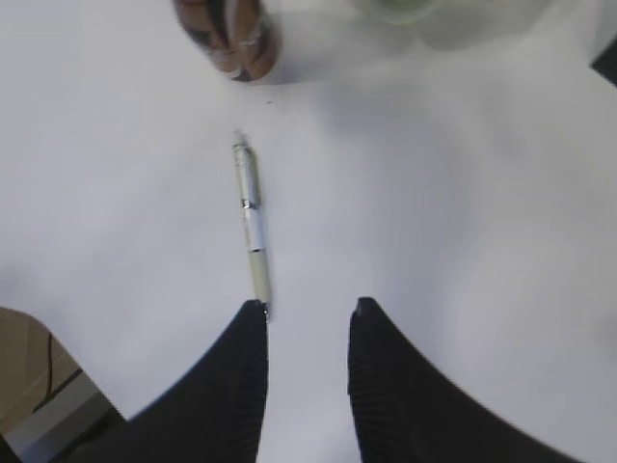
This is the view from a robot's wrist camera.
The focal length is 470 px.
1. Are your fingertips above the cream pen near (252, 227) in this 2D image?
no
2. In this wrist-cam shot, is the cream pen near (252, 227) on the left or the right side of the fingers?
left
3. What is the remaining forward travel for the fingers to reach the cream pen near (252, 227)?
0.231 meters
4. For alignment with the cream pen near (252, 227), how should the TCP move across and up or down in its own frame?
left: 0.038 meters; down: 0.089 meters
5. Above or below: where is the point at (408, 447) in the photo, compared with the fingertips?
below
